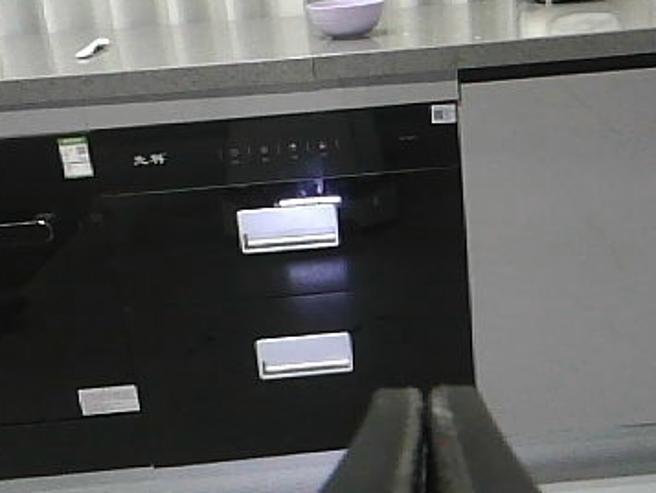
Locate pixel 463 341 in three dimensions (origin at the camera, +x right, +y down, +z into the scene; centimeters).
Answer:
(24.1, 16.9, 160.5)

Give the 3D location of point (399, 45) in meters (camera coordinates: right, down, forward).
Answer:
(0.116, -0.327, 1.469)

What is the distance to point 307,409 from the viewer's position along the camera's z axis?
5.486 feet

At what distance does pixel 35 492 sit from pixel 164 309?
1.481 feet

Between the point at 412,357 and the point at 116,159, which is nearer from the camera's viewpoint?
the point at 116,159

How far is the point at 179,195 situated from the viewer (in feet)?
5.04

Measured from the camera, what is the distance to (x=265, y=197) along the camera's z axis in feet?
5.02

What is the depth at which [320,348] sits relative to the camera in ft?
5.33

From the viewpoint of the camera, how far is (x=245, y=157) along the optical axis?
150.5 cm

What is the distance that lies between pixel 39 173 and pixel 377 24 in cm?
66.2

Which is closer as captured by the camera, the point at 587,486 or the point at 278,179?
the point at 278,179

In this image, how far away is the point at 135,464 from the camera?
1728 millimetres

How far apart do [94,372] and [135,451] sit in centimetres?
17.4

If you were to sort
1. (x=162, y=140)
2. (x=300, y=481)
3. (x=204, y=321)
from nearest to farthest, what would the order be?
(x=162, y=140) → (x=204, y=321) → (x=300, y=481)

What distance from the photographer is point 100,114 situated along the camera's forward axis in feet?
4.89

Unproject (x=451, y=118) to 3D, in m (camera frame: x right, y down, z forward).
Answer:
(0.199, -0.208, 1.462)

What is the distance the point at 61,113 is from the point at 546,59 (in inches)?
30.28

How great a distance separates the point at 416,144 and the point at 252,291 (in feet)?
1.25

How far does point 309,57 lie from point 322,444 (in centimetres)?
71.3

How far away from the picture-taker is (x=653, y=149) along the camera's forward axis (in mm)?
1456

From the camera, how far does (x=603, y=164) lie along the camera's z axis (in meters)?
1.47

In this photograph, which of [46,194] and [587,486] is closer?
[46,194]

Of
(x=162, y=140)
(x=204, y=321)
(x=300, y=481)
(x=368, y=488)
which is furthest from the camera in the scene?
(x=300, y=481)
